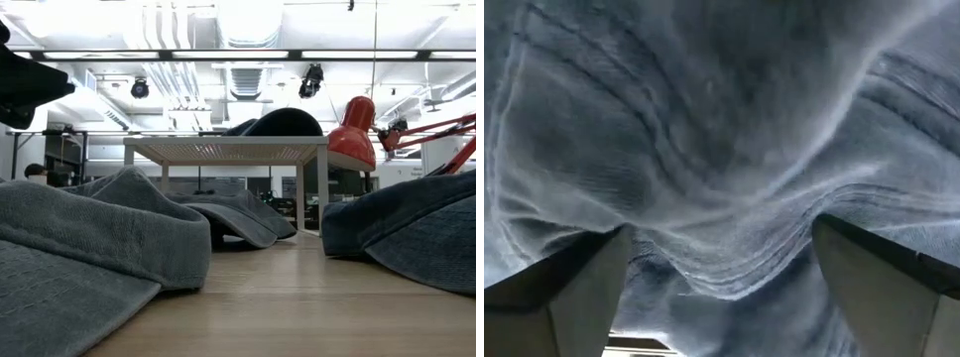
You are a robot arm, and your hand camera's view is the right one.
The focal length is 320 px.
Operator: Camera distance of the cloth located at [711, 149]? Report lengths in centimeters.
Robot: 8.4cm.
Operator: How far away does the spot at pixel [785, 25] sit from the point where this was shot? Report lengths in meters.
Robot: 0.073m.
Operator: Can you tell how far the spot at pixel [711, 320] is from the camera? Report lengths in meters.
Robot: 0.121m.
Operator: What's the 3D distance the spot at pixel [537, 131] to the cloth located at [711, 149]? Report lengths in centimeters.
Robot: 4.5cm.
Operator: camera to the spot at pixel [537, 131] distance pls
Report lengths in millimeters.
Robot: 78mm.
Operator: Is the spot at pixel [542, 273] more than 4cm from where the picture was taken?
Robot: Yes.
